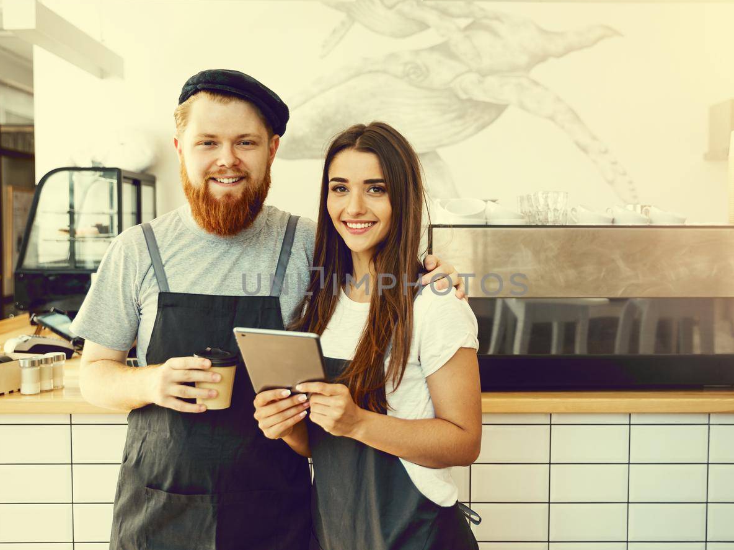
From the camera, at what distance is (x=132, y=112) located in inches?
155

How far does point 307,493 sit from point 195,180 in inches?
28.5

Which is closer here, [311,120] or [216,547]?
[216,547]

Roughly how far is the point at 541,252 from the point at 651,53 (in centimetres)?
225

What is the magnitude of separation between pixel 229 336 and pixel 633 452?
129 centimetres

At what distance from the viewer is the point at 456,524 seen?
1.34 meters

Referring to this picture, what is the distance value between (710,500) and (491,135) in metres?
2.30

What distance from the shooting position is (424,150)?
3815 millimetres

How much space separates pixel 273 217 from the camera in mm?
1622

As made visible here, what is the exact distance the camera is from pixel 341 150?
1373 millimetres

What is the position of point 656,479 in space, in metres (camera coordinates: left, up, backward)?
(-0.87, -0.61, -2.05)

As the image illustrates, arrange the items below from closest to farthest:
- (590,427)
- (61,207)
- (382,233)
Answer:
(382,233), (590,427), (61,207)

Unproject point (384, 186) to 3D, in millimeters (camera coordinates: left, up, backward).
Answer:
(-35, 172, -1350)

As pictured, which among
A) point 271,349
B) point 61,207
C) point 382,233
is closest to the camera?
point 271,349

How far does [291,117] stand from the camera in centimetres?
390

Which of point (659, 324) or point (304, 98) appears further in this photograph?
point (304, 98)

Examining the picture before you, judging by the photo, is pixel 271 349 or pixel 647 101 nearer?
pixel 271 349

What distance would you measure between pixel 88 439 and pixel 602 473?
1.52m

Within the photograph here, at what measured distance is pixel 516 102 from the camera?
3788 mm

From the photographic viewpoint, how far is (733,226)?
2.09 meters

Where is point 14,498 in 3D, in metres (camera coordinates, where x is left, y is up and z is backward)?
(1.02, -0.65, -2.02)

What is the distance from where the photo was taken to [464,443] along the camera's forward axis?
4.19 ft

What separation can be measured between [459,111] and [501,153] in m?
0.33
